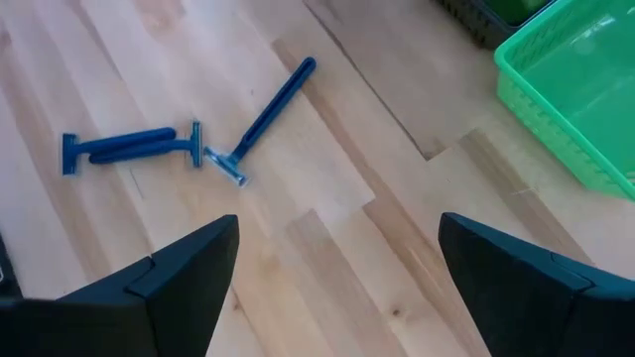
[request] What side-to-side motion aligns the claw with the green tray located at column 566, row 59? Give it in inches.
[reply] right: 6 inches
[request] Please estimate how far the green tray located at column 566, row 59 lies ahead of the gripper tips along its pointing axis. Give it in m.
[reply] approx. 0.14 metres
